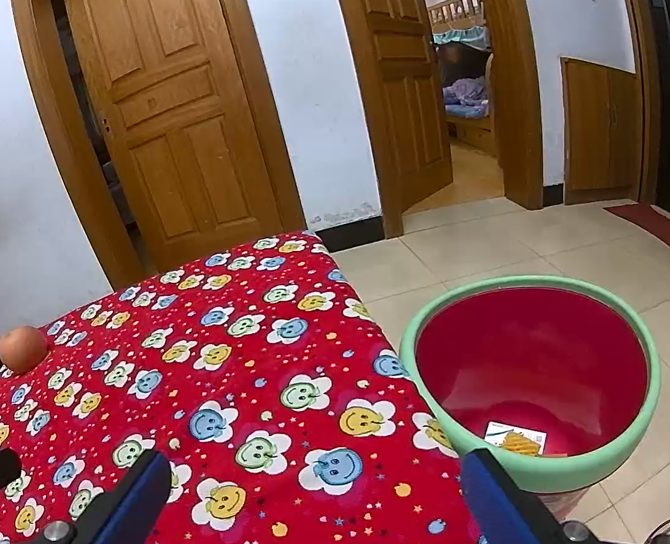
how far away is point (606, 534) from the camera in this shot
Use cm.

47.4 cm

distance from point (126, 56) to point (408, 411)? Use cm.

199.3 cm

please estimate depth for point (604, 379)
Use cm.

32.0 cm

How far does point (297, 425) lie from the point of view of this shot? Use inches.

9.5 in

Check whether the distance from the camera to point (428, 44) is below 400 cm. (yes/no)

Yes

